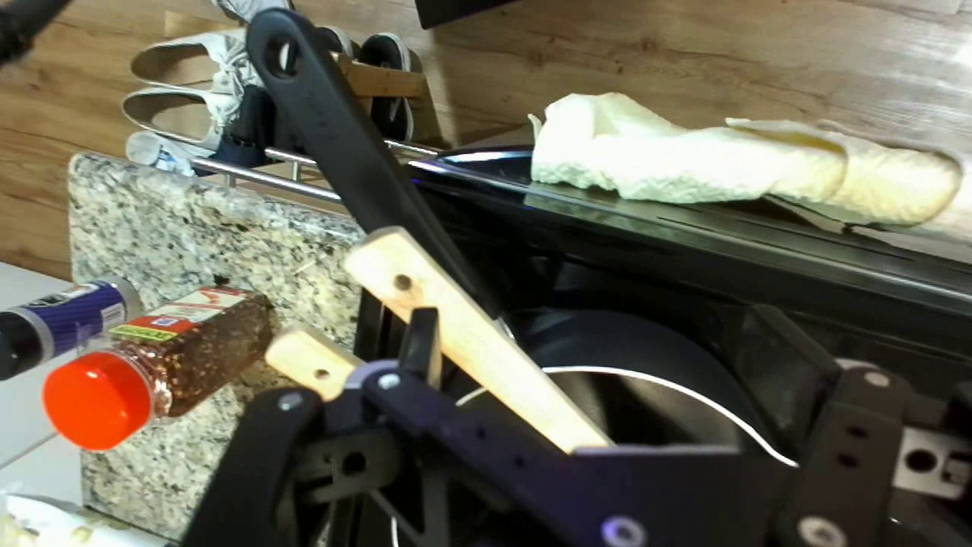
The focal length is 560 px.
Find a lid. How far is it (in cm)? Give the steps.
Location: (96, 390)
Edges: (53, 424), (142, 378)
Apparent size = sqrt((142 - 53)**2 + (424 - 378)**2) = 100 px
Real size ~ 5.9 cm
Depth = focal length * real size / apparent size = 560 * 5.9 / 100 = 33.0 cm
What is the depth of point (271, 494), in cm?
8.4
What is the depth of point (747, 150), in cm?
36.8
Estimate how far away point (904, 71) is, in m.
1.04
